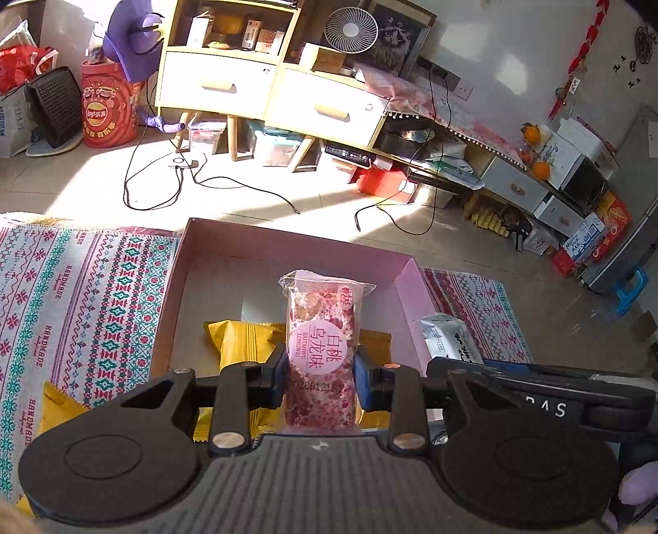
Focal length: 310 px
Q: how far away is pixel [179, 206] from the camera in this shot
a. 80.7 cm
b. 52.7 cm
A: a. 80.7 cm
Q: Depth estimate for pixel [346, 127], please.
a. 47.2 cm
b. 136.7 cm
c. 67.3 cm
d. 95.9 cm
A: d. 95.9 cm
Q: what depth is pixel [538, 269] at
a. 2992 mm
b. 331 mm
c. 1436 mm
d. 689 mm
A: c. 1436 mm
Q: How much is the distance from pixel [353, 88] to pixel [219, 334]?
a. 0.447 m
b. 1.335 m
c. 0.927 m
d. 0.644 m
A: c. 0.927 m
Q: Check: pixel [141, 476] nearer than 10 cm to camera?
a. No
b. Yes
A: b. Yes
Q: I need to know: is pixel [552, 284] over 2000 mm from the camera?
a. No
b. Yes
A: a. No
